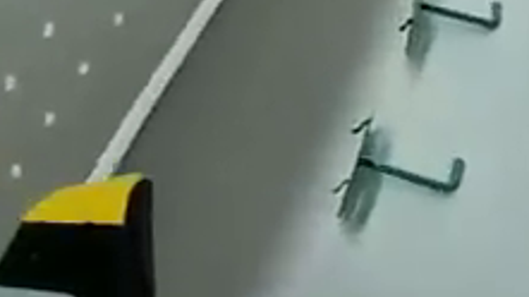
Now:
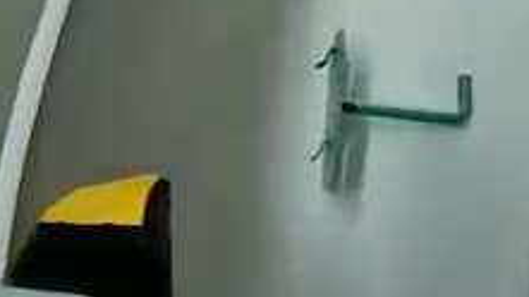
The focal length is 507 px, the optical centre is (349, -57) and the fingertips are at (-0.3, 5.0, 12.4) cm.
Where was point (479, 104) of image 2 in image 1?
[468, 181]
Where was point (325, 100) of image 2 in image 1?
[355, 154]
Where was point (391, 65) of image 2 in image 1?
[409, 146]
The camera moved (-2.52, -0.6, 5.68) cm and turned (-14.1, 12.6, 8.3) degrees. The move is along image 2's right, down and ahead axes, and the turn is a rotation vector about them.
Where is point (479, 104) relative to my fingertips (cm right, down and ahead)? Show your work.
Same point in image 1: (468, 181)
Lens distortion: too large to triangulate
Depth by eye ~ 14.0 cm
Right of the camera ~ 3.8 cm
Down from the camera ~ 4.7 cm
Offset = (right, down, depth) - fingertips = (3.8, 4.7, 14.0) - (-0.3, 5.0, 12.4) = (4.1, -0.3, 1.6) cm
Between the fingers? no
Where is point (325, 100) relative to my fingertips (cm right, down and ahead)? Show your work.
Same point in image 1: (355, 154)
Lens distortion: too large to triangulate
Depth by eye ~ 14.4 cm
Right of the camera = (x - centre x) * depth / focal length = (325 - 349) * 14.4 / 507 = -0.7 cm
Down from the camera = (y - centre y) * depth / focal length = (100 - (-57)) * 14.4 / 507 = 4.5 cm
Offset = (right, down, depth) - fingertips = (-0.7, 4.5, 14.4) - (-0.3, 5.0, 12.4) = (-0.4, -0.5, 2.0) cm
Between the fingers? no
